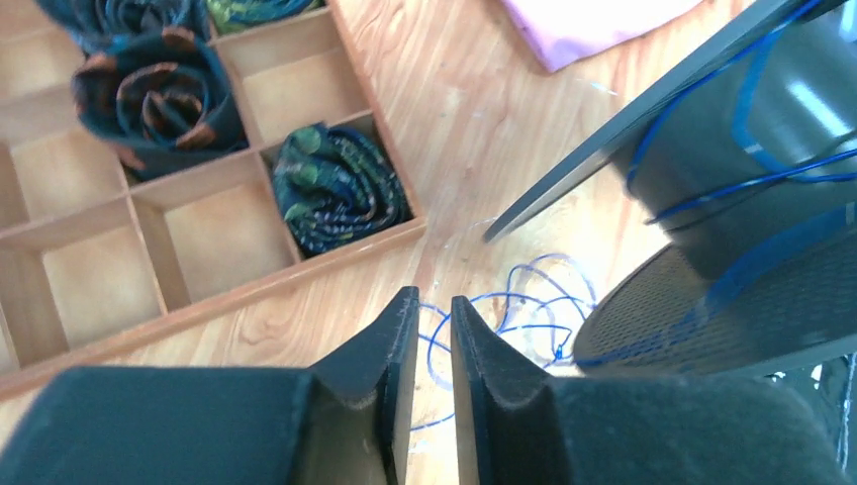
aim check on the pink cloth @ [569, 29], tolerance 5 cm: Nope
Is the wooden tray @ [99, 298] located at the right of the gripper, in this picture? Nope
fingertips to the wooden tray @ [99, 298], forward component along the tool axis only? 8.1 cm
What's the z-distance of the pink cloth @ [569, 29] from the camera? 35.8 cm
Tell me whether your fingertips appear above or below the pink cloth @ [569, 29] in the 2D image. Below
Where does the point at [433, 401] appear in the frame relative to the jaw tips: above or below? Below
